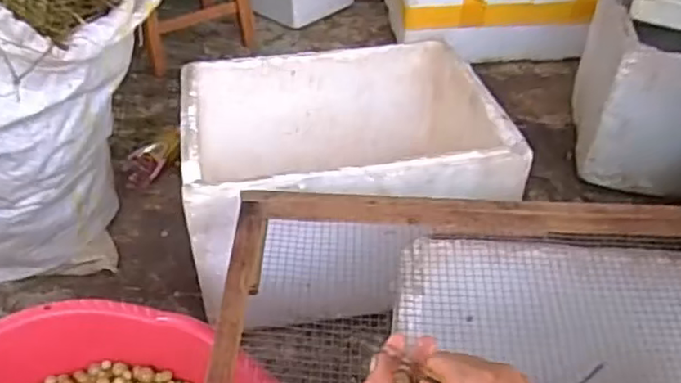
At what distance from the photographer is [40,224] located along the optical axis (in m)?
1.022

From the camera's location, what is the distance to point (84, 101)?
93.0 centimetres

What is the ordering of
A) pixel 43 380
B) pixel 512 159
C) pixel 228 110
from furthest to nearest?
pixel 228 110, pixel 512 159, pixel 43 380

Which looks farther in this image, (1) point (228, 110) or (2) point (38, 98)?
(1) point (228, 110)

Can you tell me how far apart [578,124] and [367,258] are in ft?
2.304

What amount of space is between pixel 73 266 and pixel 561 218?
0.816 m

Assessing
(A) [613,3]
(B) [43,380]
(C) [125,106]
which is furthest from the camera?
(C) [125,106]

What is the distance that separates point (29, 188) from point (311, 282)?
17.83 inches

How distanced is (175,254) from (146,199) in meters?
0.155

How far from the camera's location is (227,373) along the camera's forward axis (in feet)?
1.930

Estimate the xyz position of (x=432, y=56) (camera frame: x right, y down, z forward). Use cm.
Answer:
(15.5, -23.1, 116.5)

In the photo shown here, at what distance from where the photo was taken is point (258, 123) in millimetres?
1216

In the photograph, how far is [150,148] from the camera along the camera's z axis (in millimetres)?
1339

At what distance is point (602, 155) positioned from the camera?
1306 millimetres

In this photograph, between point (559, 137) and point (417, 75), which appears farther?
point (559, 137)

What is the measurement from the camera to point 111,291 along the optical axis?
43.25 inches

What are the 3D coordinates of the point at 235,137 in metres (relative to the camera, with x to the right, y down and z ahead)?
(-0.202, -0.099, 1.227)

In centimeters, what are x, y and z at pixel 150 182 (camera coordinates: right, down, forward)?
(-38.4, -1.8, 128.8)

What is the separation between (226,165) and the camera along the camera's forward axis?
126.5 cm

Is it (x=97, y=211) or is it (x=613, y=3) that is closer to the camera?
(x=97, y=211)

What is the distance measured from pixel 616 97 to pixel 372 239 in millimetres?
559

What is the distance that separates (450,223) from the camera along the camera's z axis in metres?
0.764

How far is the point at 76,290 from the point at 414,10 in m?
1.028
